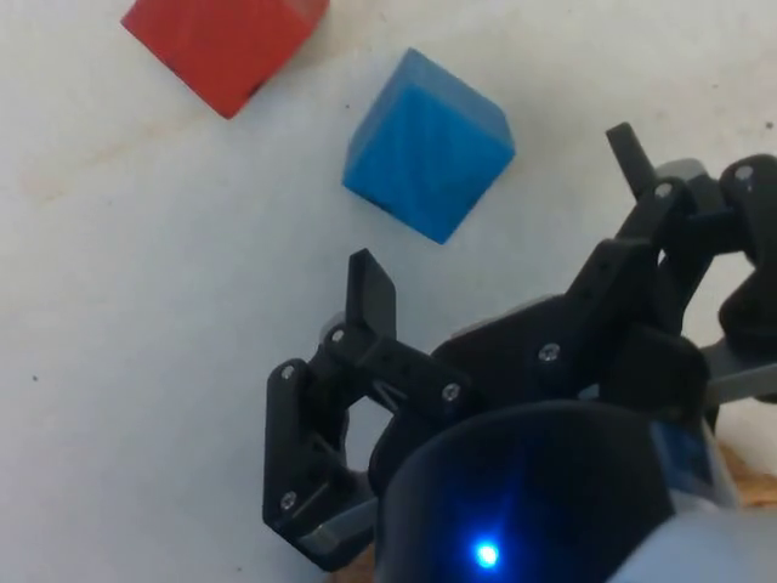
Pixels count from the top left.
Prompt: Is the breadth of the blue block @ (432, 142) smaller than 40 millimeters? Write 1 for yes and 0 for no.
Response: 0

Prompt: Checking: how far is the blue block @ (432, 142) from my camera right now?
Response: About 276 millimeters

